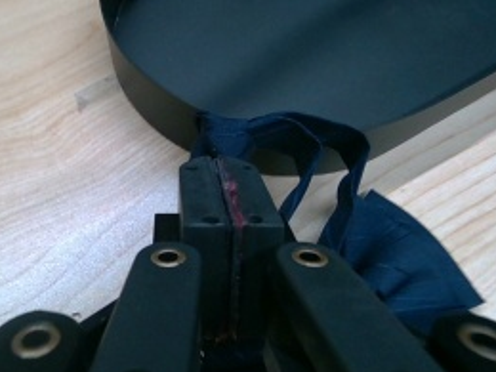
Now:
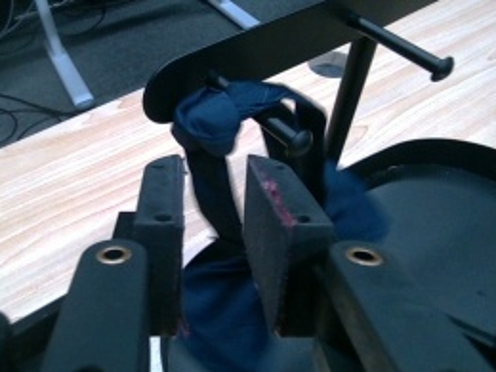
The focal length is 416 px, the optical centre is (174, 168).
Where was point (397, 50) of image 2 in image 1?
out of view
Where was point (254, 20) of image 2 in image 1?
out of view
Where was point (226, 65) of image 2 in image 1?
moved
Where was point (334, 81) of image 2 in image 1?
out of view
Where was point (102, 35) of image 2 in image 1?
out of view
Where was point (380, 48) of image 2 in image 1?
out of view
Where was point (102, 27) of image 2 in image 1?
out of view
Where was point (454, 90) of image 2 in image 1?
out of view
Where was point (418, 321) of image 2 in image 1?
on the gripper
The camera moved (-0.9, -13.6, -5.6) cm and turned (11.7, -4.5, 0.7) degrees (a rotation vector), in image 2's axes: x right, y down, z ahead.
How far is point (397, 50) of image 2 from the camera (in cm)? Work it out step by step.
Match in image 1: out of view, so can't triangulate
Estimated depth: about 14.5 cm
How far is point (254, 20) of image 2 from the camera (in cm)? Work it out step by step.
Match in image 1: out of view, so can't triangulate
Estimated depth: about 167.5 cm
